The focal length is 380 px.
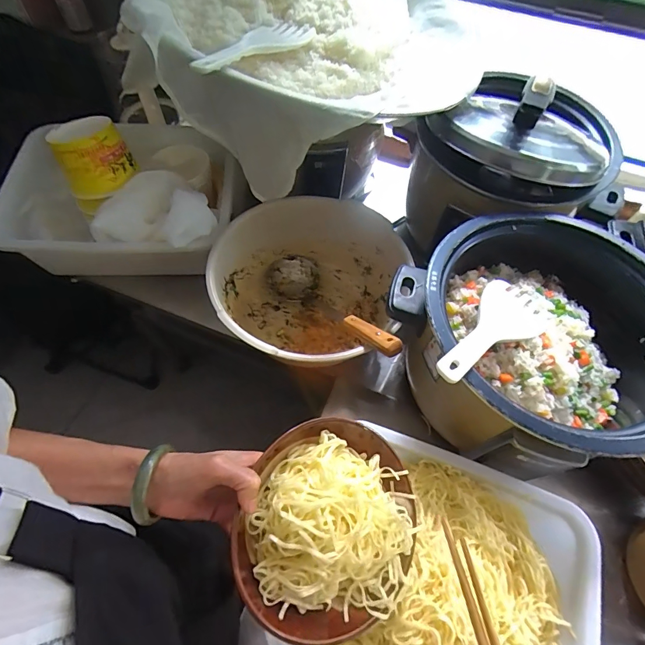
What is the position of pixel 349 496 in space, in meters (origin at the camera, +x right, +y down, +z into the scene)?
(0.024, 0.156, 0.341)

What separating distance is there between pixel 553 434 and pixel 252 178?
58.2 cm

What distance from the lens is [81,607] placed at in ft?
0.640

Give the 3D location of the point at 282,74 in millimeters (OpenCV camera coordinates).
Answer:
(-59, -364, 560)

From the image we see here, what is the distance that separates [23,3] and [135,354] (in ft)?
3.413

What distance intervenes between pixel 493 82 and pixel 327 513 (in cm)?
69.2

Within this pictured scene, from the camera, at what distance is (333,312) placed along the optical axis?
720mm

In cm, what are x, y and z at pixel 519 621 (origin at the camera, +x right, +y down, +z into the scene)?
(21.4, 32.5, 41.4)

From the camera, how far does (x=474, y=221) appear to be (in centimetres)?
53.5

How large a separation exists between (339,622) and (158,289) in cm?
61.4

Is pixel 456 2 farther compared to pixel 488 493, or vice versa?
pixel 456 2

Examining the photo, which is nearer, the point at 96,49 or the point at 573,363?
the point at 573,363

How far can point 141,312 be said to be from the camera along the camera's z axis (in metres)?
1.077

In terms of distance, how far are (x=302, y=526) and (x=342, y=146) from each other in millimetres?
599

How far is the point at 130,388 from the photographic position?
57.56 inches

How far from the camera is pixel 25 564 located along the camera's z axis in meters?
0.184

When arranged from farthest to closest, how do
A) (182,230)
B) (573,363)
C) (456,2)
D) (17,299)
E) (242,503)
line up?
(17,299), (456,2), (182,230), (573,363), (242,503)

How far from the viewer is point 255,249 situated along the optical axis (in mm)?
710

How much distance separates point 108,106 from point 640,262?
1.121m

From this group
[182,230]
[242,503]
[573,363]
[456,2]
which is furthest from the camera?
[456,2]

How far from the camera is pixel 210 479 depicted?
1.040ft

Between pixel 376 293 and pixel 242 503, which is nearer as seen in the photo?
pixel 242 503

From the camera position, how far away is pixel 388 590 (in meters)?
0.353
